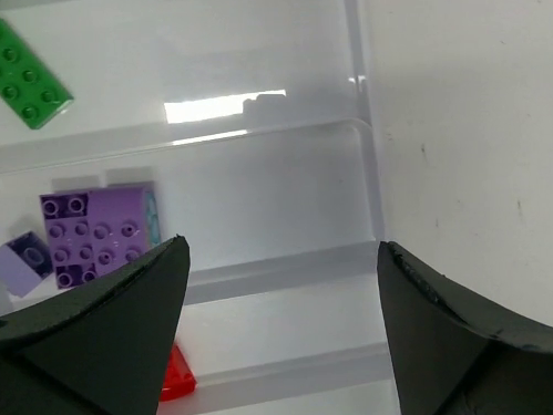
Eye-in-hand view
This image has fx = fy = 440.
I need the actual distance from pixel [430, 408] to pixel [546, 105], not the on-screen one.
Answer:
28.3cm.
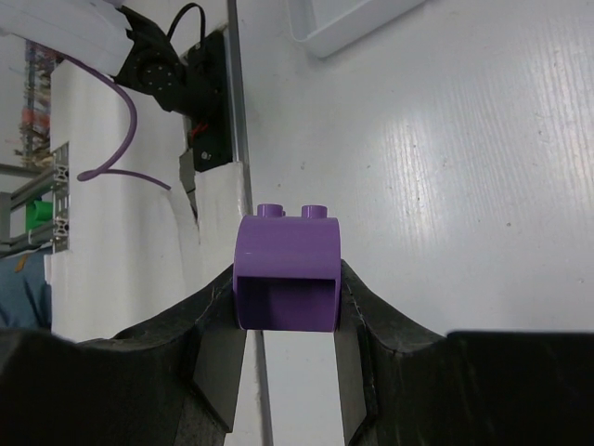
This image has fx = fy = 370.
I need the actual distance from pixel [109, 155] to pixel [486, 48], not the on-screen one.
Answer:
65.4cm.
